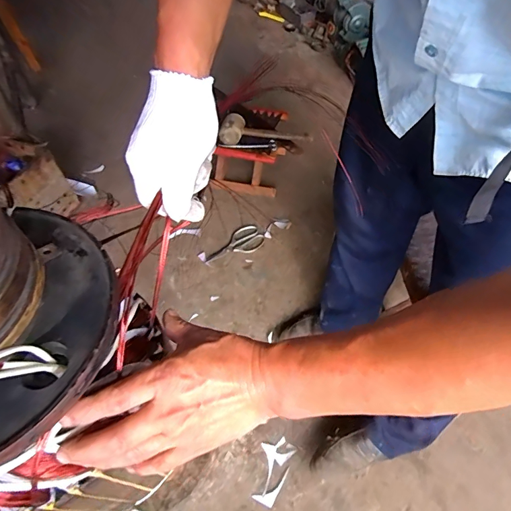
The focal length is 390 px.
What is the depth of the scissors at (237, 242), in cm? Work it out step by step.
Edges: (199, 255), (265, 239)
Real size across the line of sight ≈ 21.5 cm
Size in the image = √((265 − 199)² + (255 − 239)²) = 68 px
Depth = focal length × real size / size in the image = 390 × 21.5 / 68 = 123.3 cm
